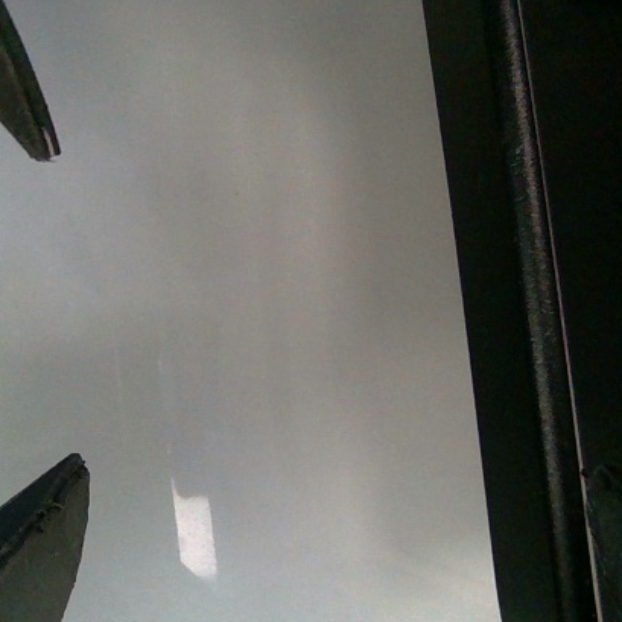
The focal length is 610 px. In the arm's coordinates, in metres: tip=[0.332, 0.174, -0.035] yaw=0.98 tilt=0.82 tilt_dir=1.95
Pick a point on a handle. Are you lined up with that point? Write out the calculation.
Handle: pixel (517, 356)
Going straight down, the gripper lands at: (109, 447)
Offset right in the picture ≈ 0.011 m
Offset up in the picture ≈ 0.019 m
Picture right, in the arm's axes = (cos(yaw), sin(yaw)) = (cos(0.98), sin(0.98)) = (0.557, 0.830)
Picture up, in the arm's axes = (-sin(yaw), cos(yaw)) = (-0.830, 0.557)
Move = offset right × picture right + offset up × picture up = 0.011 × (0.557, 0.830) + 0.019 × (-0.830, 0.557) = (-0.010, 0.020) m
New position = tip + move = (0.332, 0.174) + (-0.010, 0.020) = (0.322, 0.194) m
Distance to move = √((-0.010)² + 0.020²) = 0.022 m
Lined up (within 0.02 m)? 0.022 ≥ 0.02, so no
